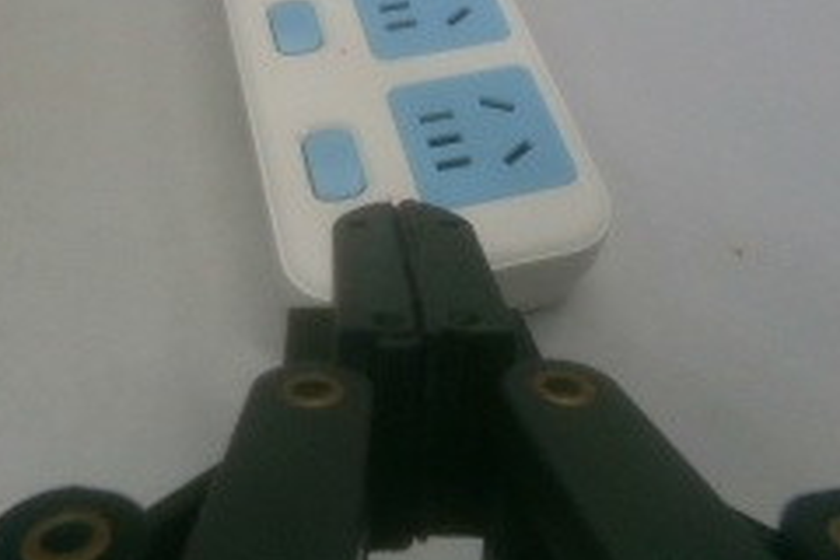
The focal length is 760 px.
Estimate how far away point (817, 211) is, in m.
0.190
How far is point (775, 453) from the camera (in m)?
0.161
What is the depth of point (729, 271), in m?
0.183
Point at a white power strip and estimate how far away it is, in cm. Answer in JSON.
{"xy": [404, 99], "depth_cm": 17.3}
